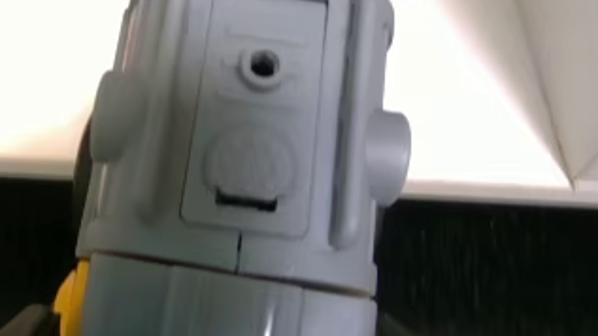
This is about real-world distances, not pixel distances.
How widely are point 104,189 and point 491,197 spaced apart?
172 mm

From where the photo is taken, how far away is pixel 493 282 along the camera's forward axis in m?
0.302

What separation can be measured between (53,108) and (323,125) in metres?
0.162

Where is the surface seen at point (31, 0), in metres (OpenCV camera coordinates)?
(-0.115, -0.072, 0.246)

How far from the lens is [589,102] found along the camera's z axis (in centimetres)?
21.8

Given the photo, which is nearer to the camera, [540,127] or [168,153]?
[168,153]

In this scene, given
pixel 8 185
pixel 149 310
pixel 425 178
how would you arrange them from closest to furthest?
pixel 149 310 < pixel 425 178 < pixel 8 185

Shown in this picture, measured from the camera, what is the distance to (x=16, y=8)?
0.798 feet

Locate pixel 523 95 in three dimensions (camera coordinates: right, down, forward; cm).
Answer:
(8.0, -2.7, 24.5)

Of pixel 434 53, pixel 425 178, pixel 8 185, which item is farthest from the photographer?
pixel 8 185

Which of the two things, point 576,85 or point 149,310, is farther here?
point 576,85

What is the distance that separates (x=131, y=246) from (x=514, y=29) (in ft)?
0.727

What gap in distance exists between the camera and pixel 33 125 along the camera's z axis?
21.2 cm

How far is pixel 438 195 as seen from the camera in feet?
0.745

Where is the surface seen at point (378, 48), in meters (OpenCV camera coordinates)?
(0.011, -0.018, 0.093)

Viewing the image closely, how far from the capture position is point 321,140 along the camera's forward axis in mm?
87

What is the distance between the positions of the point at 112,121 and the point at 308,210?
3.1cm

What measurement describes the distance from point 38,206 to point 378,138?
24.9 centimetres

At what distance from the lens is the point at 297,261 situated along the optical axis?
82 mm

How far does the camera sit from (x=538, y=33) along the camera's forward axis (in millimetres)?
252

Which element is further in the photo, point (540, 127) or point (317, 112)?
point (540, 127)

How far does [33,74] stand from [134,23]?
0.154m

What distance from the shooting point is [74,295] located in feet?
0.288
